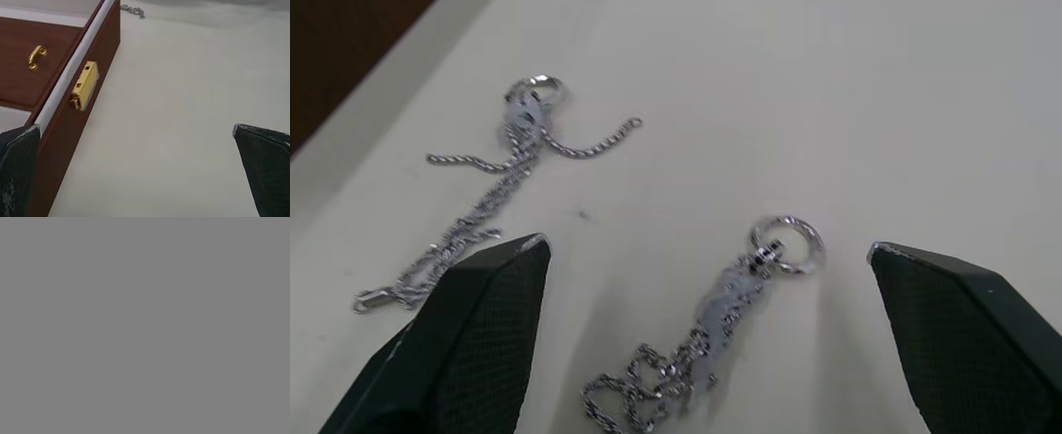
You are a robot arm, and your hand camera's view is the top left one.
Tell me the distance from the viewpoint to the point at (x=127, y=108). Tell me briefly.
Answer: Around 22.7cm.
depth of the gold clasp at (x=85, y=85)
Tell me briefly.
Answer: It's 17.7cm away.
Estimate depth: the point at (x=240, y=122). Tell me briefly.
Answer: Roughly 22.2cm.
